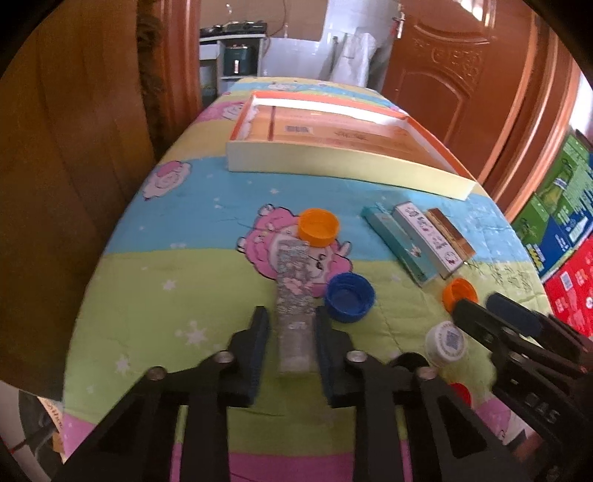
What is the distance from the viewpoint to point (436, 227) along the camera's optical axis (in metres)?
0.178

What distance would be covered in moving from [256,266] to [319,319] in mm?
60

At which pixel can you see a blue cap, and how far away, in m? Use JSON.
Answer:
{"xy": [350, 296], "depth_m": 0.136}

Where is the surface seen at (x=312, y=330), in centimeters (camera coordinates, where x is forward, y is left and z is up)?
(10.8, -0.9, -3.8)

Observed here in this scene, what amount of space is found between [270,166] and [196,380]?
0.191 m

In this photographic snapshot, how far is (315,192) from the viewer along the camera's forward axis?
0.661ft

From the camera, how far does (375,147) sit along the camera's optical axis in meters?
0.275

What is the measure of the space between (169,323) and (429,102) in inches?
43.06

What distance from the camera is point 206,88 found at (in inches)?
56.51

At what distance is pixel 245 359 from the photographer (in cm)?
7.8

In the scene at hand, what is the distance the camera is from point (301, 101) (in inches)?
13.26

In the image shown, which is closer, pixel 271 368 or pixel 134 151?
pixel 271 368

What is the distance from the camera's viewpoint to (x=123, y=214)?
166 mm

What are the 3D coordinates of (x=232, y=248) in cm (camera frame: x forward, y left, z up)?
(15.4, 4.2, 0.3)

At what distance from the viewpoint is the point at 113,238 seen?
0.148 m

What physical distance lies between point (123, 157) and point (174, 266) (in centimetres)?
14.9

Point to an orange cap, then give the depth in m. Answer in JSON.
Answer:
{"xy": [318, 225], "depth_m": 0.164}

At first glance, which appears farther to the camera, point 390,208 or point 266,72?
point 266,72

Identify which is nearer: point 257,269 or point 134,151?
point 257,269
